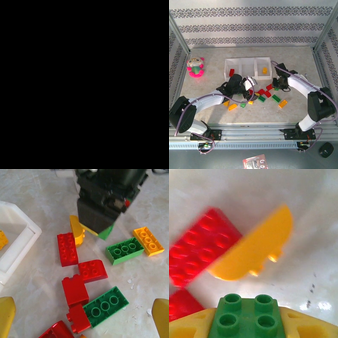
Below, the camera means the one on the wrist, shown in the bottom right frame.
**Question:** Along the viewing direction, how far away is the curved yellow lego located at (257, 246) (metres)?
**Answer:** Around 0.103 m

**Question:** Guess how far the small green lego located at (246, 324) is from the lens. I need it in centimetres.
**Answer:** Around 7.5 cm

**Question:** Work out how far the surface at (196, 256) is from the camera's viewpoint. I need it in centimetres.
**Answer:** Around 11.9 cm

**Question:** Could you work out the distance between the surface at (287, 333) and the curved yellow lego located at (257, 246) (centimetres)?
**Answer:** Around 5.2 cm

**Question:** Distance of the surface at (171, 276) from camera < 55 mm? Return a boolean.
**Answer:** False

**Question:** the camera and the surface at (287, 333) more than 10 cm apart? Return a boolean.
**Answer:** False

